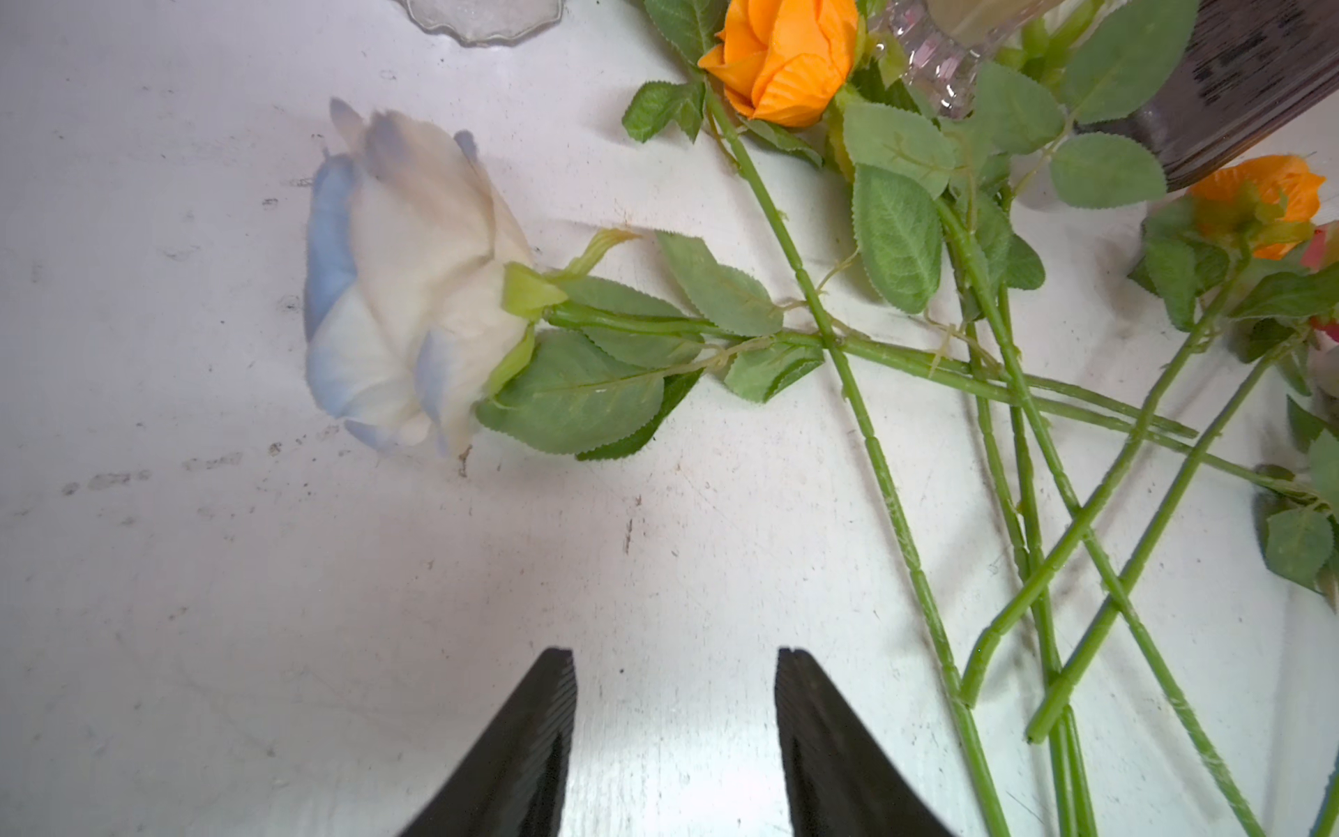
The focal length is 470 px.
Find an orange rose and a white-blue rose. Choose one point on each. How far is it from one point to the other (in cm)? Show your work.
Orange rose: pixel (787, 58), depth: about 17.5 cm
White-blue rose: pixel (406, 291), depth: about 9.5 cm
Gap in the image plane: about 14.0 cm
Depth gap = 17.5 - 9.5 = 8.0 cm
Distance = sqrt(gap in the image plane^2 + depth gap^2) = sqrt(14.0^2 + 8.0^2) = 16.1 cm
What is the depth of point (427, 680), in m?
0.13
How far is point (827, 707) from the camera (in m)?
0.08
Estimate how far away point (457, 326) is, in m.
0.10
